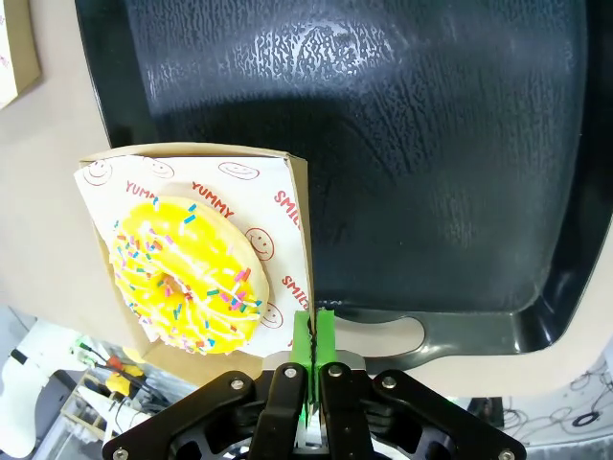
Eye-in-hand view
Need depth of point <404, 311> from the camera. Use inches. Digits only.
9.4
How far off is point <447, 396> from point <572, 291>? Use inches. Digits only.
6.5
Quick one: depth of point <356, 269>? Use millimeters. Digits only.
225
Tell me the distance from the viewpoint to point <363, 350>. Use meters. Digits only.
0.248
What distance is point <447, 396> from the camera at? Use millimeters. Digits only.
285
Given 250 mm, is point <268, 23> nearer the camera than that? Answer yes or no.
yes
